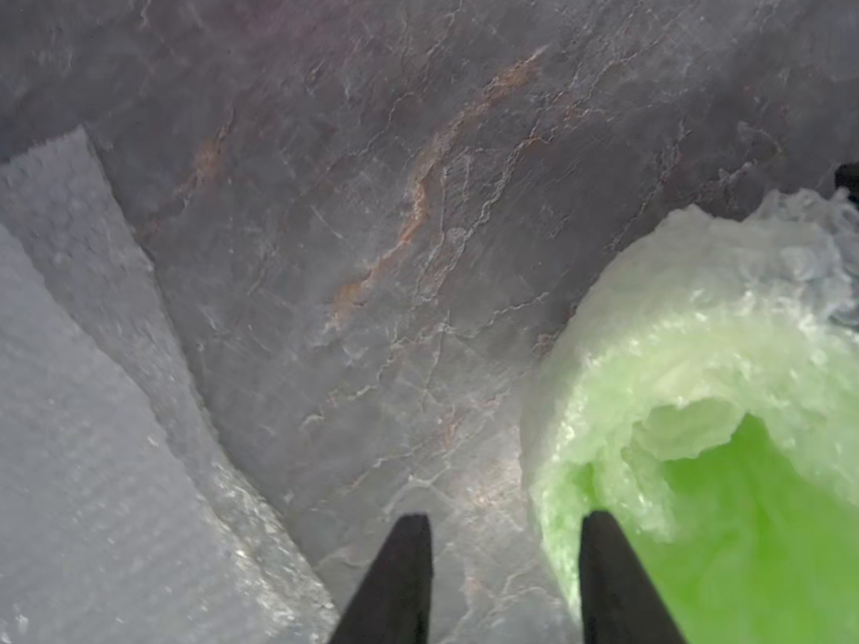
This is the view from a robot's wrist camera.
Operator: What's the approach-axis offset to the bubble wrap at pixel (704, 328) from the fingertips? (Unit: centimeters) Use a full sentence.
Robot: Looking down the gripper's axis, the fingertips are behind the bubble wrap at pixel (704, 328) by 3.2 centimeters.
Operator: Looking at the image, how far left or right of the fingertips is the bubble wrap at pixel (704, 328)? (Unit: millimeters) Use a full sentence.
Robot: Compared with the fingertips, the bubble wrap at pixel (704, 328) sits off to the side by 46 millimeters right.
